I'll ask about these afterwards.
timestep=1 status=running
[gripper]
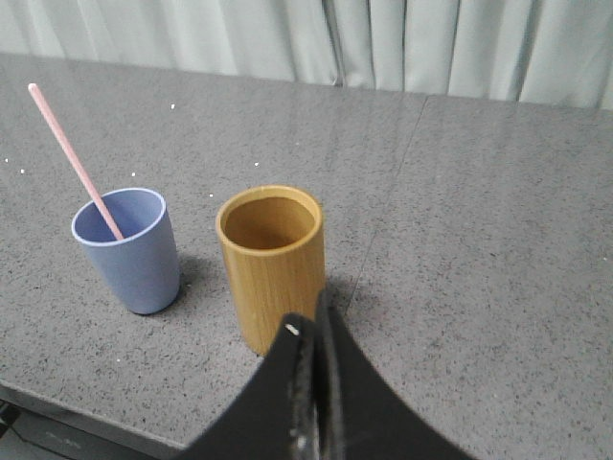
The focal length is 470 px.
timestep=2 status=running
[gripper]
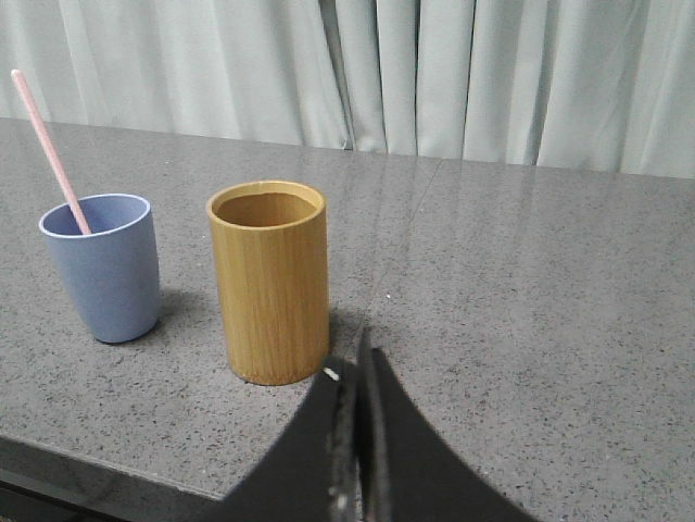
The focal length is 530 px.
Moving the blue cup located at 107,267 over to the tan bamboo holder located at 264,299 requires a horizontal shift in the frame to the right.
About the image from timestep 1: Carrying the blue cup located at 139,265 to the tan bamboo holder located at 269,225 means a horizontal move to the right in the frame.
